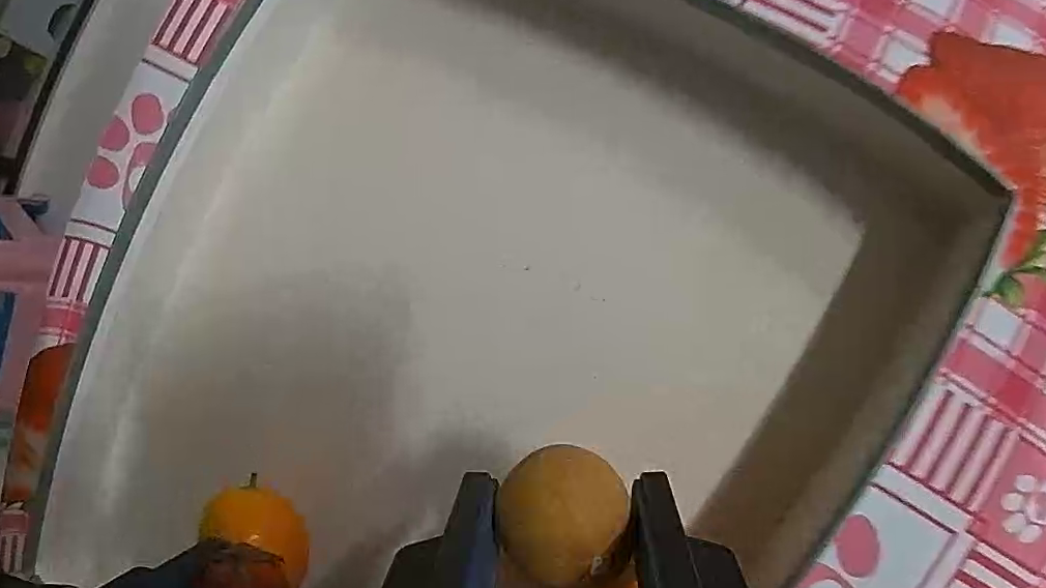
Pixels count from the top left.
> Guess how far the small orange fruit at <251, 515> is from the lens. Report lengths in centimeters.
15.5 centimeters, roughly.
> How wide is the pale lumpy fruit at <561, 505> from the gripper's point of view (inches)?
0.9 inches or so.
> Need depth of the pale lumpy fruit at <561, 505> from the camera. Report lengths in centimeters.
I'd say 10.6 centimeters.
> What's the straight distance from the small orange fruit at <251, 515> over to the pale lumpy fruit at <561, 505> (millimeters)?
Estimated: 101 millimeters.
